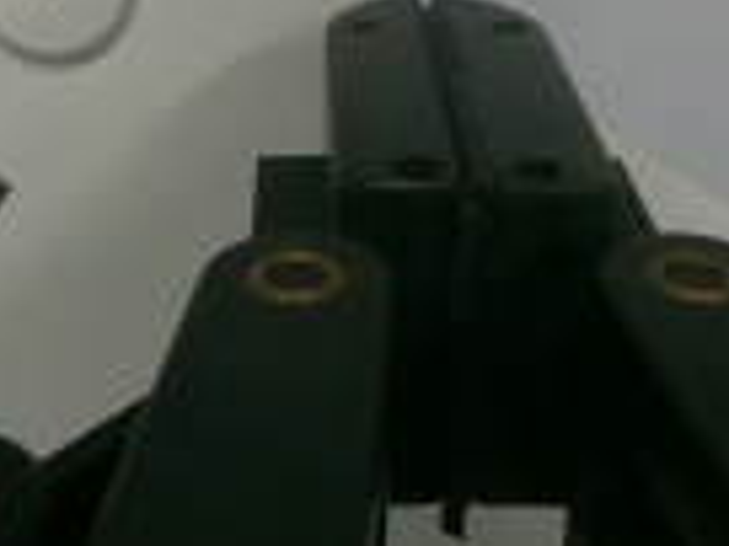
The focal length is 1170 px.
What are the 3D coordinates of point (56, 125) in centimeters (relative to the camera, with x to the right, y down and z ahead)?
(-3.0, -1.4, 11.1)

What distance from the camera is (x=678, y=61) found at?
0.143 meters

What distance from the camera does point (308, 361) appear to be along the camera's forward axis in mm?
70

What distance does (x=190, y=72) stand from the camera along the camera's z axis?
112 mm

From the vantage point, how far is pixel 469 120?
0.092 meters

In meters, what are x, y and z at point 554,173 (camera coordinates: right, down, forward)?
(0.014, -0.007, 0.086)

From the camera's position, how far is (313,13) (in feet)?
0.373

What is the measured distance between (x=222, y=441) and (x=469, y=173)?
32mm

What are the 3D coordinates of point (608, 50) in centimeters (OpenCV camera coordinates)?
(3.0, -2.8, 14.3)

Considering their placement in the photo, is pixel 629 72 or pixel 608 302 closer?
pixel 608 302

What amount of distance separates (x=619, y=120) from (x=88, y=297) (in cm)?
6.9

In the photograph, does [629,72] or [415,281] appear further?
[629,72]

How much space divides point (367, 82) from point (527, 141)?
0.047ft

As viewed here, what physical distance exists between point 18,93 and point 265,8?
1.00 inches

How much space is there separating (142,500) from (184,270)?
0.175 ft

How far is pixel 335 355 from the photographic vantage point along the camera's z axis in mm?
70

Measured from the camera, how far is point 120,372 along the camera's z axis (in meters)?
0.110

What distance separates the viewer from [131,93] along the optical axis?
0.366 ft

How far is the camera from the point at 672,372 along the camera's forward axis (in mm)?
70
